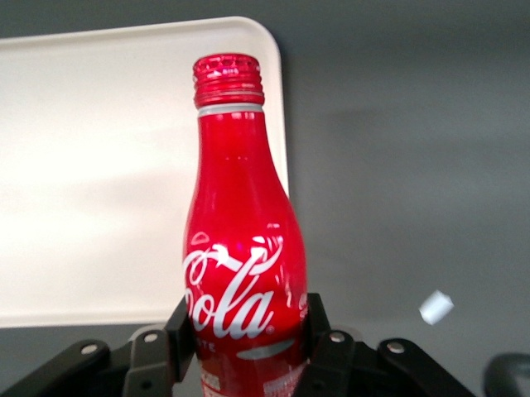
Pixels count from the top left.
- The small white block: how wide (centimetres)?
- Around 3.3 centimetres, I'd say.
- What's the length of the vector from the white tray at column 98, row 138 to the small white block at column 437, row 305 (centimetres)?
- approx 36.2 centimetres
